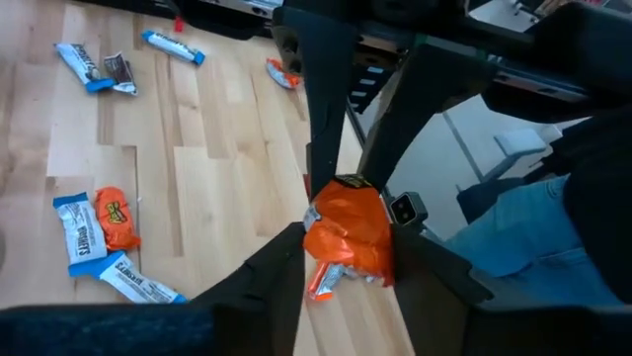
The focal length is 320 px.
**How far is the spot at pixel (x=308, y=57) from me, looking through this camera, in cm?**
11.0 centimetres

**Estimate the distance from the camera to the spot at pixel (x=566, y=290). (Unit: cm)**
66.9 centimetres

**At what distance from the camera does the spot at pixel (x=93, y=152) appear, in cm?**
37.9 centimetres

